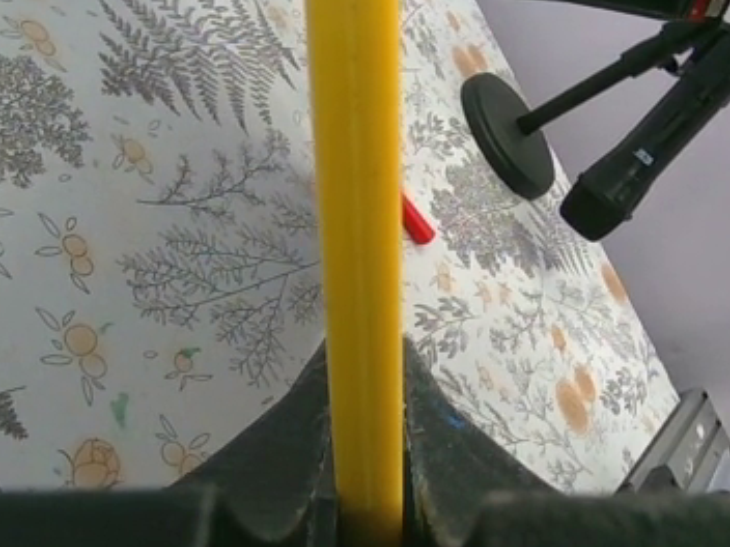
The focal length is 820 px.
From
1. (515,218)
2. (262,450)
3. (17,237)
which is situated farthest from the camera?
(515,218)

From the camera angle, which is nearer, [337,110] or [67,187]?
[337,110]

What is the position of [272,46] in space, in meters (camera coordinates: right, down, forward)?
(-0.052, -0.129, 0.460)

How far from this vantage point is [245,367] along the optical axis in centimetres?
33.4

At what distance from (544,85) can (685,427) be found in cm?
35.2

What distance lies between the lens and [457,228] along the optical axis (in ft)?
1.78

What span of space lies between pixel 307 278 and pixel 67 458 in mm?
160

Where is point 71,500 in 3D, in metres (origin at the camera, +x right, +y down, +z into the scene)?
(-0.013, 0.010, 0.036)

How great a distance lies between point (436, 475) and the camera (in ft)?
0.27

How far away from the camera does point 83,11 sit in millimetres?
352

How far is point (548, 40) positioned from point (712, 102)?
0.902 feet

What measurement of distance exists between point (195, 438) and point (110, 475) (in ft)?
0.13

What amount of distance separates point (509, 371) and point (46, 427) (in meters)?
0.32

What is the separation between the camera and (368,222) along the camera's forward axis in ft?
0.22

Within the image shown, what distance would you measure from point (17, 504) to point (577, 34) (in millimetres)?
819

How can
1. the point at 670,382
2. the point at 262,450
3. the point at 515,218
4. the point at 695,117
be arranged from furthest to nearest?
the point at 670,382 → the point at 515,218 → the point at 695,117 → the point at 262,450

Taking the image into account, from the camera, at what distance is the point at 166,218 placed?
336 millimetres

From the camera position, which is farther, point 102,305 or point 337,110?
point 102,305

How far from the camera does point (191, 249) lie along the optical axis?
0.34 metres

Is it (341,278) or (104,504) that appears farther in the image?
(341,278)

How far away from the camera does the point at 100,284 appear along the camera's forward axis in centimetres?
29.6

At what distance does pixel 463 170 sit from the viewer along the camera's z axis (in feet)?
1.94

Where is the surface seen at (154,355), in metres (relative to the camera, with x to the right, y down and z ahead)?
(-0.077, 0.030, 0.301)
